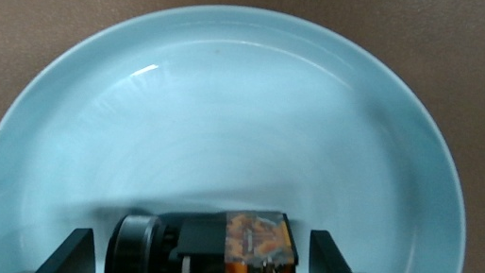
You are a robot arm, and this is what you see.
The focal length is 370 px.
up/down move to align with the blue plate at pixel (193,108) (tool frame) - Up by 0.066 metres.
